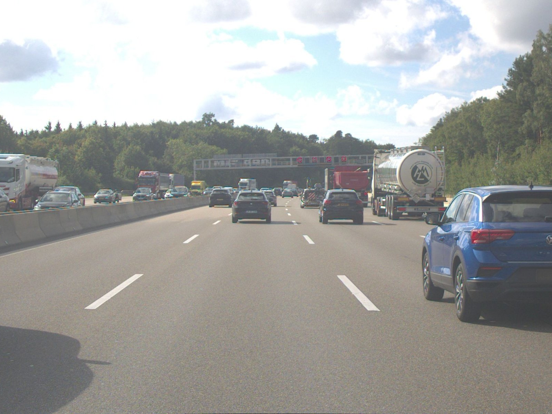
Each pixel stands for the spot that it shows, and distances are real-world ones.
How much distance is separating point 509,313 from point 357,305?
12.7 feet

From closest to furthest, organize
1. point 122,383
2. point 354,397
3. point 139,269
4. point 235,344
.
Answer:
point 354,397
point 122,383
point 235,344
point 139,269

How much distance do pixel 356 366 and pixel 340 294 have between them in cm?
691

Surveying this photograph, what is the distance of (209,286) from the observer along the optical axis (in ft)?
60.3

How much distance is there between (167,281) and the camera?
19062 millimetres

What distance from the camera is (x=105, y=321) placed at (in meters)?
13.5

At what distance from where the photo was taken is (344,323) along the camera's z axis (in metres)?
13.3

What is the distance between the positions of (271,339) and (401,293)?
5.54 meters

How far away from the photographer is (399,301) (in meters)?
16.0

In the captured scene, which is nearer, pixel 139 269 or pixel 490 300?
pixel 490 300

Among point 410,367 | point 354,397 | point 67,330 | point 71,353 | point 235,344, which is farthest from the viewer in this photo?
point 67,330

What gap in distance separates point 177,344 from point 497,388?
355cm

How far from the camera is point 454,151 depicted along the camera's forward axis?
5646cm

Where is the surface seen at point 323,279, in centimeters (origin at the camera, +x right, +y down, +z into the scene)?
(79, 120, 1967)

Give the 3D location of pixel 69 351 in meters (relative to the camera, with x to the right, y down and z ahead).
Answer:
(-1.94, 1.34, 11.06)

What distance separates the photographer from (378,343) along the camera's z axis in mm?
11721

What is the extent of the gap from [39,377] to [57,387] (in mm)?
495

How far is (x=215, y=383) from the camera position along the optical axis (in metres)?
9.24

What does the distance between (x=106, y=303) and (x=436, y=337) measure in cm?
522

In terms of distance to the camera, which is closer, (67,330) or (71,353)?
(71,353)

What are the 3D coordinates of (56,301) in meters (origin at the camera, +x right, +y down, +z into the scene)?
(-2.94, 1.26, 15.86)

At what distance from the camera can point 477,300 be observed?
12.8 meters

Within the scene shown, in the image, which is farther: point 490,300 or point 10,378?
point 490,300
